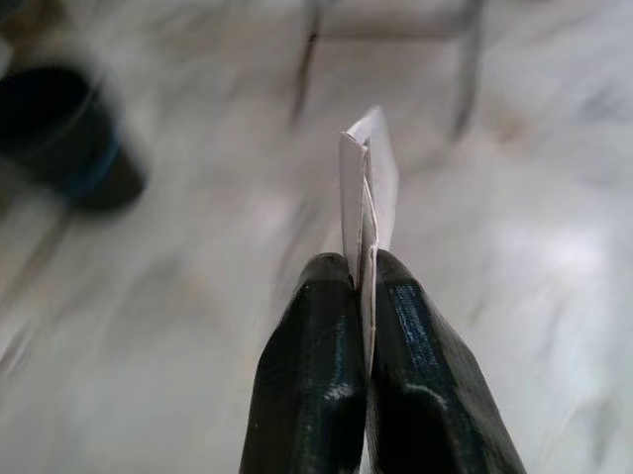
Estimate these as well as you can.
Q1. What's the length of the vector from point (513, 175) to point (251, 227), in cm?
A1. Looks like 58.5 cm.

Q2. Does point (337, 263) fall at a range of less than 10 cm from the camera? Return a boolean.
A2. True

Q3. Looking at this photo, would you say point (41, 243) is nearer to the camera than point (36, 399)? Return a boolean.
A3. False

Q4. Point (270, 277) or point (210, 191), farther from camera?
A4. Point (210, 191) is further away.

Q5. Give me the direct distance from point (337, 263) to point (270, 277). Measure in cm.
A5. Around 75.3 cm, point to point.

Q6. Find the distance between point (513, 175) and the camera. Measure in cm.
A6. 86.8 cm.

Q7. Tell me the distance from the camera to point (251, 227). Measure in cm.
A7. About 88.2 cm from the camera.

